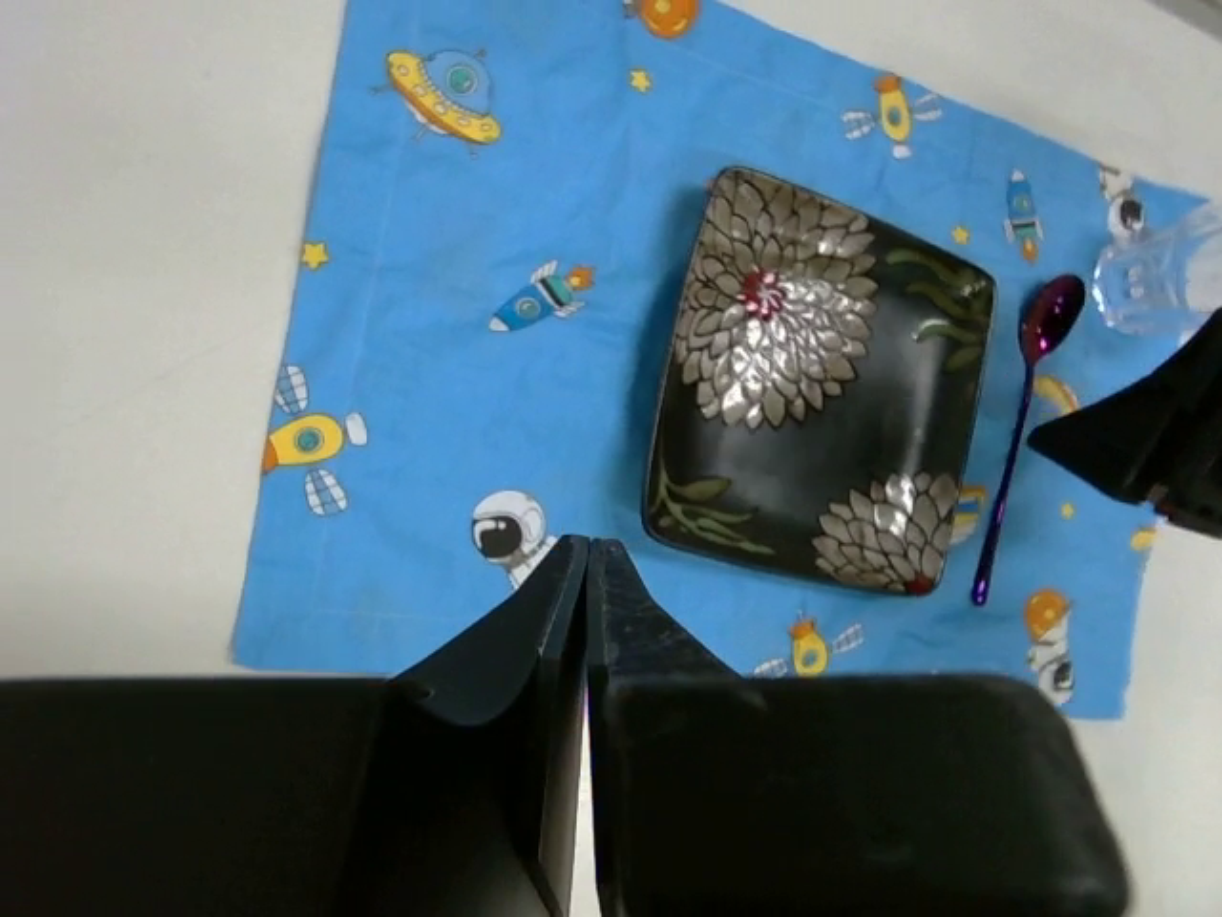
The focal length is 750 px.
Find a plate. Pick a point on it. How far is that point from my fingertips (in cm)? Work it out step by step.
Where the fingertips would meet: pixel (586, 550), depth ≈ 14.9 cm
Plate: pixel (825, 367), depth ≈ 40.6 cm
Ahead = object depth - fingertip depth = 40.6 - 14.9 = 25.7 cm
Right of the fingertips ≈ 12.0 cm
Down from the fingertips ≈ -7.1 cm
Distance = sqrt(ahead^2 + right^2 + down^2) = sqrt(25.7^2 + 12.0^2 + (-7.1)^2) = 29.2 cm
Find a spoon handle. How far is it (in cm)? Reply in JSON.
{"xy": [1028, 381], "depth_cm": 46.1}
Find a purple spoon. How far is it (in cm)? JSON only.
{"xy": [1051, 314], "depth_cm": 45.3}
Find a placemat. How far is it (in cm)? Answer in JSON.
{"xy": [524, 151], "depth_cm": 35.2}
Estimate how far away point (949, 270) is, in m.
0.413
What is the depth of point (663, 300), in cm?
37.8
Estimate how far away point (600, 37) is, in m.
0.362
